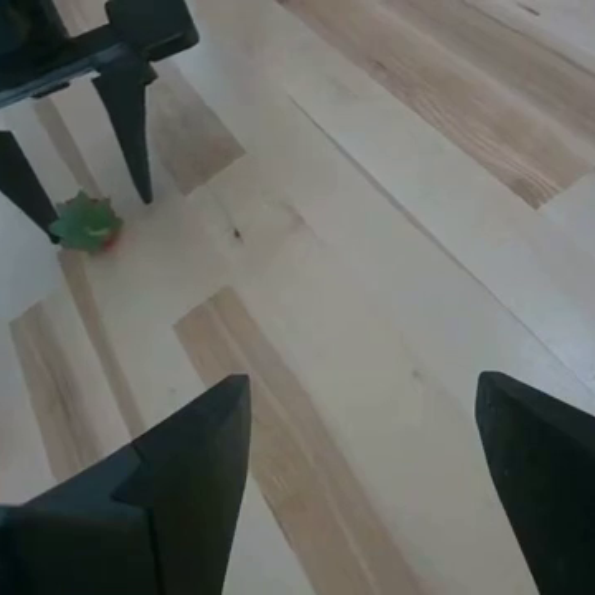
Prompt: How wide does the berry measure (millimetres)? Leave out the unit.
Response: 35

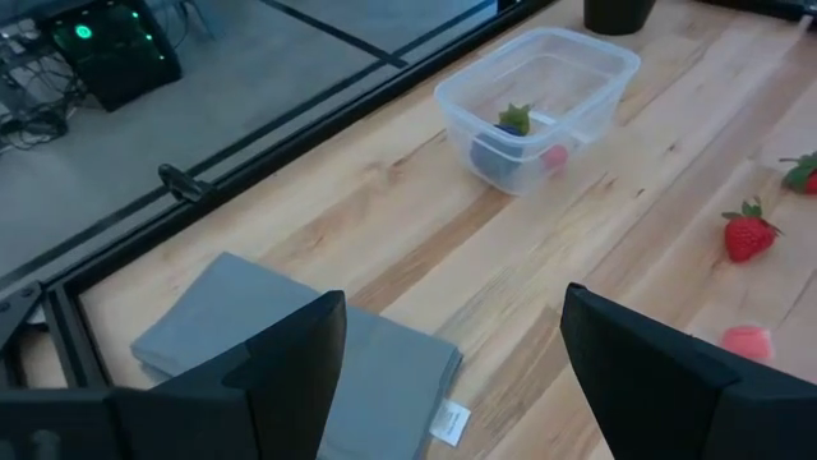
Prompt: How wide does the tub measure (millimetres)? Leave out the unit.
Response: 182

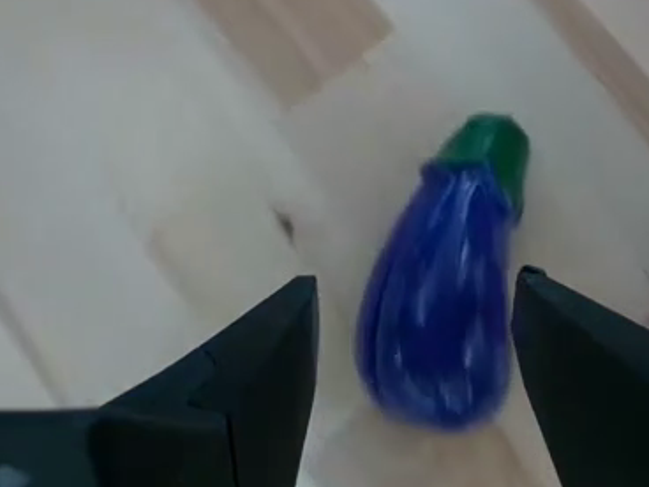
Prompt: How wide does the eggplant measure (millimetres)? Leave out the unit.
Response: 28

